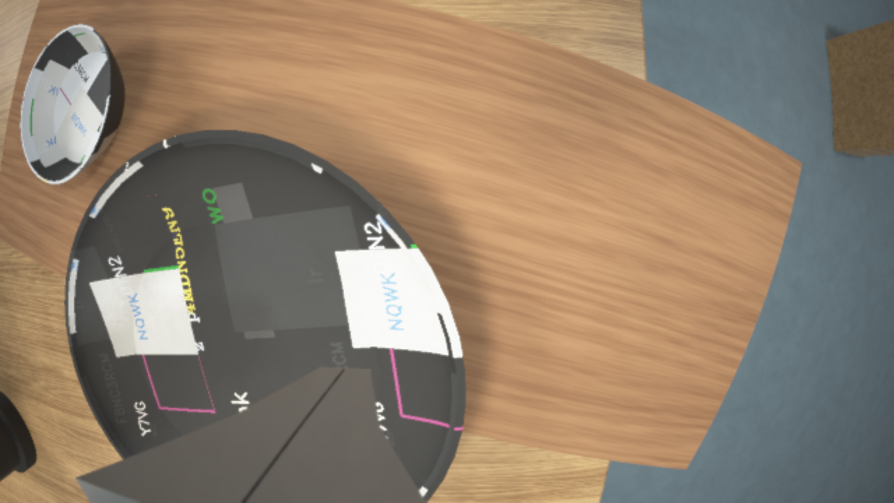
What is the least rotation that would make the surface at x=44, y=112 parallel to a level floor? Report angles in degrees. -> 60°
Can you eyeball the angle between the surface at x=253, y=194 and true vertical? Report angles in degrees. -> 66°
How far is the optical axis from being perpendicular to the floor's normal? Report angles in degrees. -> 81°
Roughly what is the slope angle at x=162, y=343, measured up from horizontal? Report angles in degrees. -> 0°
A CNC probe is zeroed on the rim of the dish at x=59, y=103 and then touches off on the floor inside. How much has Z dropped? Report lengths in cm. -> 2.3 centimeters
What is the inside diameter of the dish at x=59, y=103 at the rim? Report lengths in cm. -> 9.7 centimeters
